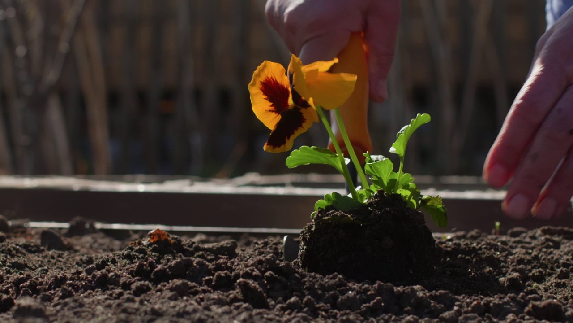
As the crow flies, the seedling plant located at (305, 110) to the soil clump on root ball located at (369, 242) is 0.080 metres.
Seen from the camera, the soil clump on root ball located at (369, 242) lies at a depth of 0.490 metres.
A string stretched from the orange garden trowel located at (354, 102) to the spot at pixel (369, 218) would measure 0.075 metres.
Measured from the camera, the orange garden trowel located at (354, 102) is 0.524 metres away.
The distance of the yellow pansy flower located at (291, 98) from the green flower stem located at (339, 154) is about 0.042 metres.
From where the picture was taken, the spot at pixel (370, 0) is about 0.528 metres away.
